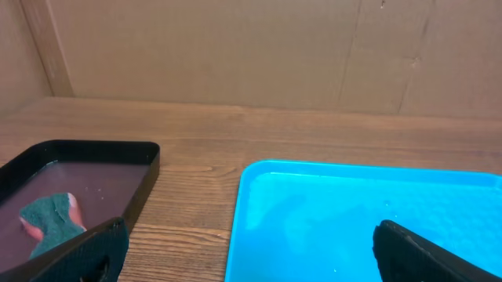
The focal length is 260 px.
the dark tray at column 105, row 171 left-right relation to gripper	Left.
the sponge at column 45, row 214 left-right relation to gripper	Left.
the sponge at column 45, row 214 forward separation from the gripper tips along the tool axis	14 cm.
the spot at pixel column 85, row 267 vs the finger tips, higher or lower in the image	Lower.
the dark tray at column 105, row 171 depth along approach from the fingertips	25 cm.
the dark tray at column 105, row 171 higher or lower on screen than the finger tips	Higher.
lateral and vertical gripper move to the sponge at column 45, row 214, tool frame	Left 22 cm, down 12 cm.
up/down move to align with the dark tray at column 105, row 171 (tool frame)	Down 13 cm.
